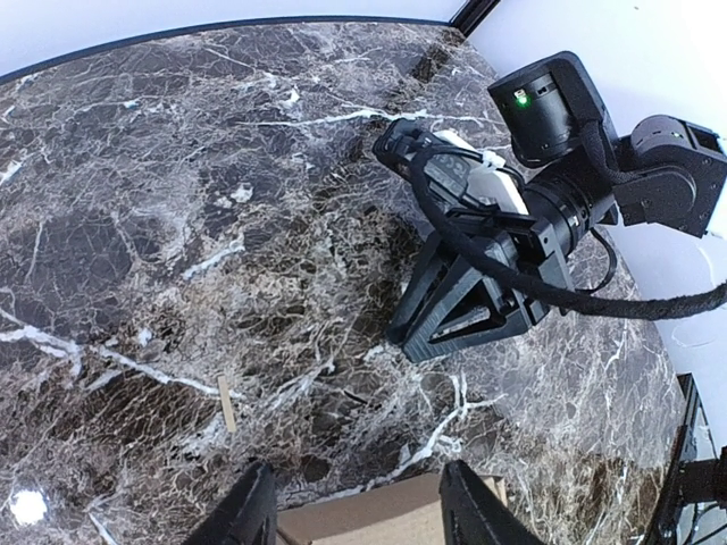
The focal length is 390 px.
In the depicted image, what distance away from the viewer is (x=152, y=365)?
0.593ft

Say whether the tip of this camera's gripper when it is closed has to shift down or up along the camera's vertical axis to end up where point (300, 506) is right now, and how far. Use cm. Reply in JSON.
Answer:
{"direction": "down", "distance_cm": 7.3}

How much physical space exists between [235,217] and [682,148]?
0.281 m

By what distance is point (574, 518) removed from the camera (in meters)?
0.265

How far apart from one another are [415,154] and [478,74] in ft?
1.193

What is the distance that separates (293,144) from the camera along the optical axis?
0.274m

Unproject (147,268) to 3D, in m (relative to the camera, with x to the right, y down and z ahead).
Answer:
(-0.115, -0.003, 0.197)

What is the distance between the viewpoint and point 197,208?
223 mm

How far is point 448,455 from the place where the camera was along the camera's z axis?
0.777 feet

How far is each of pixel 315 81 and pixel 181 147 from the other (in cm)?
14.1

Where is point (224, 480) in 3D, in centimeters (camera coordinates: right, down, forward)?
(-6.7, 10.7, 17.5)

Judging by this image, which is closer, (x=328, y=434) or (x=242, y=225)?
(x=328, y=434)

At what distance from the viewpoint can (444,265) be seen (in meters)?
0.237

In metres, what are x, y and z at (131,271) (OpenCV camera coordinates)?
(-0.123, -0.001, 0.192)

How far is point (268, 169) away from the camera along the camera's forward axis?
256 millimetres

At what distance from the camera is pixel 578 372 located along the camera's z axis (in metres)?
0.330

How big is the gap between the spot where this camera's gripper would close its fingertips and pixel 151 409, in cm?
13.3

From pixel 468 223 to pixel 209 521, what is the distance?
20.2 centimetres

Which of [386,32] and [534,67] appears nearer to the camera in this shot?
[534,67]

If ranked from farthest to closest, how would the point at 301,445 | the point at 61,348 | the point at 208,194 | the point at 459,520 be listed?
the point at 208,194, the point at 301,445, the point at 61,348, the point at 459,520

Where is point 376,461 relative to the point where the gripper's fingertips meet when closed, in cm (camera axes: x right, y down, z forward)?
(1.1, 5.8, 12.2)

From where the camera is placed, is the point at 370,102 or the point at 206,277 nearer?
the point at 206,277

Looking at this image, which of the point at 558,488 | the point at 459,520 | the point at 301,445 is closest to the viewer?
the point at 459,520

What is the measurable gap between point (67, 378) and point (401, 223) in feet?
0.804

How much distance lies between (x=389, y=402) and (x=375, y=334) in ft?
0.145

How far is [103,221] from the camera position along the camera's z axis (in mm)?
193

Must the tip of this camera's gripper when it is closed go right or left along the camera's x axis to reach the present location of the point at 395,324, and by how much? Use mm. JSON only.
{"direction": "right", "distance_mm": 24}
